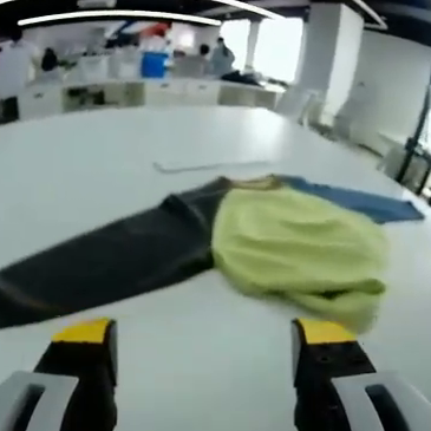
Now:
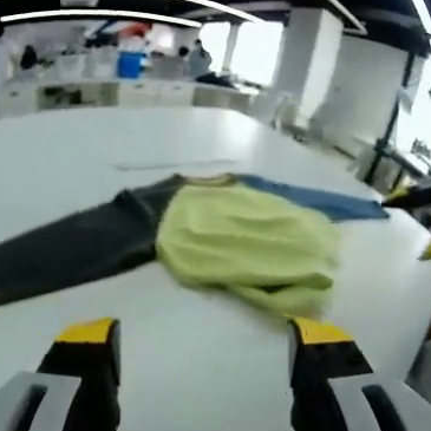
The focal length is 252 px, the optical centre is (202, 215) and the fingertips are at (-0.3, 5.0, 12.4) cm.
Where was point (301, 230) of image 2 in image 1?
[351, 234]
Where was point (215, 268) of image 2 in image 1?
[278, 275]
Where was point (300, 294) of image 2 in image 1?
[357, 299]
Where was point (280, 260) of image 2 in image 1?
[336, 265]
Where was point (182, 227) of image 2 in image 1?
[236, 233]
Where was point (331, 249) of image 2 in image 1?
[382, 253]
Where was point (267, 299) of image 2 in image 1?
[325, 305]
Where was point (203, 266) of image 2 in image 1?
[265, 273]
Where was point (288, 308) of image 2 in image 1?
[345, 314]
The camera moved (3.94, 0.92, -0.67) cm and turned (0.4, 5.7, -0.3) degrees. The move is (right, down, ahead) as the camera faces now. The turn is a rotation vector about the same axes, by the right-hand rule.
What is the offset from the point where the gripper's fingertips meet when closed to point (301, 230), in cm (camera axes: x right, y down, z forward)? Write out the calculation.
Match in image 1: (351, 234)
Lens distortion: too large to triangulate
Depth ≈ 34.3 cm
Right of the camera ≈ 14.3 cm
Down from the camera ≈ 2.3 cm
Offset = (right, down, depth) - fingertips = (14.3, 2.3, 34.3) - (-0.3, 5.0, 12.4) = (14.6, -2.7, 21.9) cm
If I closed now, would that point be between the fingertips? no
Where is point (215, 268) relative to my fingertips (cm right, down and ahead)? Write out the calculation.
Match in image 1: (278, 275)
Lens distortion: too large to triangulate
Depth ≈ 28.3 cm
Right of the camera ≈ 1.5 cm
Down from the camera ≈ 6.1 cm
Offset = (right, down, depth) - fingertips = (1.5, 6.1, 28.3) - (-0.3, 5.0, 12.4) = (1.8, 1.1, 15.9) cm
If I closed now, would that point be between the fingertips? no
